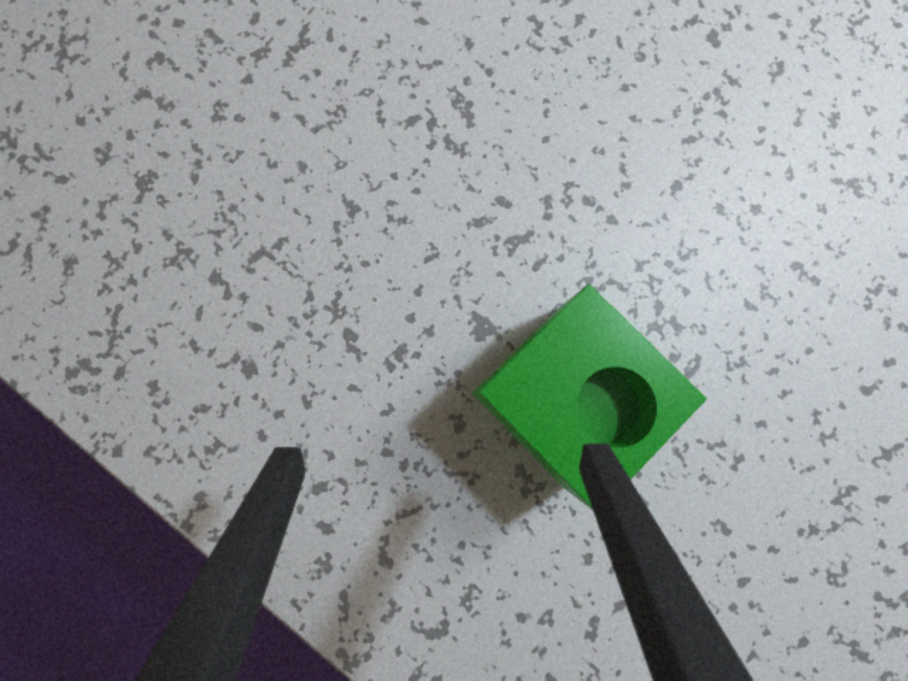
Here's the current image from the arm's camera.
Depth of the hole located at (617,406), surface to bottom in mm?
16
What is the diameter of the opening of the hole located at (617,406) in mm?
30
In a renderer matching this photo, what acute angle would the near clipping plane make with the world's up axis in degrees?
83
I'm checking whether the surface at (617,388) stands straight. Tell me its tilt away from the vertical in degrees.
90
